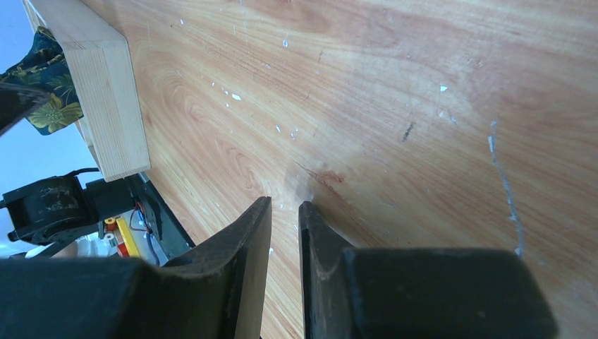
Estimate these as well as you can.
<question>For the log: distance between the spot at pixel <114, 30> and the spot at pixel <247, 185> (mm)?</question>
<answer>251mm</answer>
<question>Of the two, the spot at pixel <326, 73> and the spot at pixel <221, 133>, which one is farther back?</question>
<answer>the spot at pixel <221, 133></answer>
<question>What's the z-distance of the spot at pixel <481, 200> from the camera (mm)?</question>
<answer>85mm</answer>
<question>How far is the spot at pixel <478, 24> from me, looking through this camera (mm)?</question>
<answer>73mm</answer>
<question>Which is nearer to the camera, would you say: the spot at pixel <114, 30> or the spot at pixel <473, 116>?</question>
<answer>the spot at pixel <473, 116></answer>
